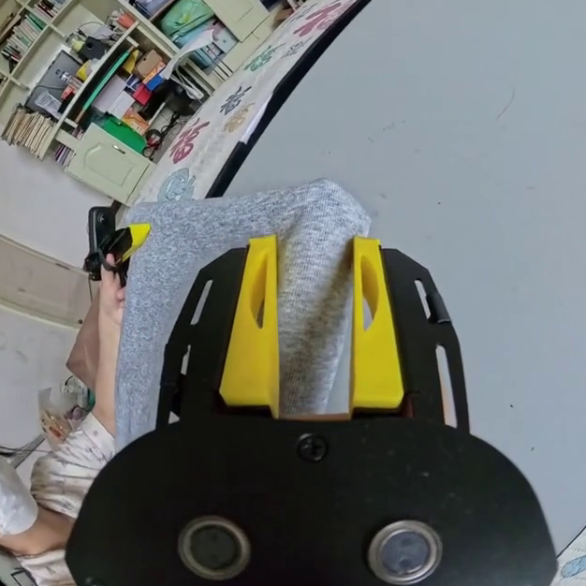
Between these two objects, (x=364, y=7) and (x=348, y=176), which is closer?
(x=348, y=176)

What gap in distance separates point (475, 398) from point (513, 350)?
0.133ft

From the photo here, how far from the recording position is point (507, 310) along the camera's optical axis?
145mm

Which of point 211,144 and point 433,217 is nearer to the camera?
point 433,217

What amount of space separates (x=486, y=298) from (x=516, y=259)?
0.121 feet

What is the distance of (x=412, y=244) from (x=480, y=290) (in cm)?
6.6

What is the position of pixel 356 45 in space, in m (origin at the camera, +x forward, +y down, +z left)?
(0.312, -0.421, -0.104)

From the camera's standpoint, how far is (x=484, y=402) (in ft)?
0.45

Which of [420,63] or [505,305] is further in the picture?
[420,63]

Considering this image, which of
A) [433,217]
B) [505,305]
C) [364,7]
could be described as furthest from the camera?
[364,7]

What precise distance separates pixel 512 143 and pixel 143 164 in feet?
9.35

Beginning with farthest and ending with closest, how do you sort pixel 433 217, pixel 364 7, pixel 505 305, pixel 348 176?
1. pixel 364 7
2. pixel 348 176
3. pixel 433 217
4. pixel 505 305

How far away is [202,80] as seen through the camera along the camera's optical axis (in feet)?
6.35

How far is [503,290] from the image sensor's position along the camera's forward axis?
0.488ft

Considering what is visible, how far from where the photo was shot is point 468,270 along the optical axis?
0.17 meters

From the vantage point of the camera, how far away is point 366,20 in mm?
320

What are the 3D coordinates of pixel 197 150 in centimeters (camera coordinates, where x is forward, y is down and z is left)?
(54.9, -33.2, 23.7)

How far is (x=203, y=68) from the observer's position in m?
1.96

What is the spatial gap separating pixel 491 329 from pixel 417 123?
21.8 cm

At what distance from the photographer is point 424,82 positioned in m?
0.22

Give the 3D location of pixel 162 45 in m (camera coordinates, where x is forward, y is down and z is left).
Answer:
(1.561, -2.199, 1.308)

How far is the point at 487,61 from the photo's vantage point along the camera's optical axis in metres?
0.17

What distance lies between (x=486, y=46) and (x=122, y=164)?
2822mm
